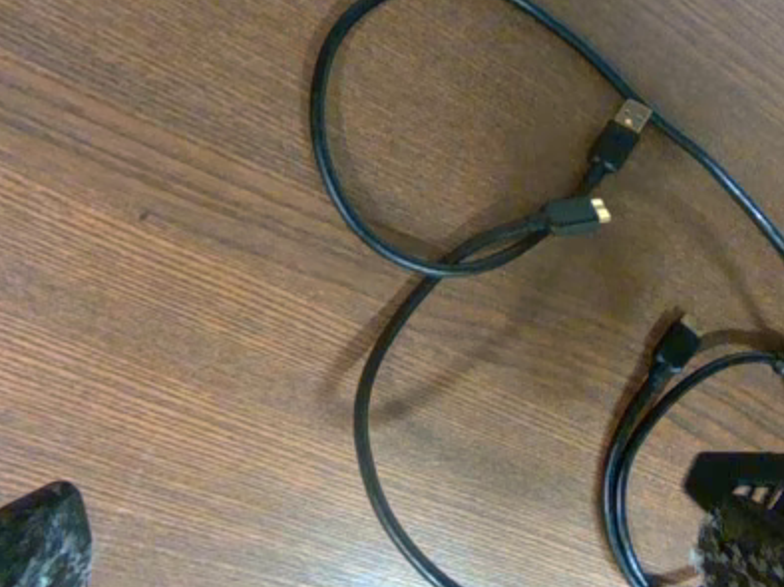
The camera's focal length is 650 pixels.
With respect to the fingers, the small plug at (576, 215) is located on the right.
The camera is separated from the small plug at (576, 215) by 27.8 cm.
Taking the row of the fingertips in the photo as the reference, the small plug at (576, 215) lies above it.
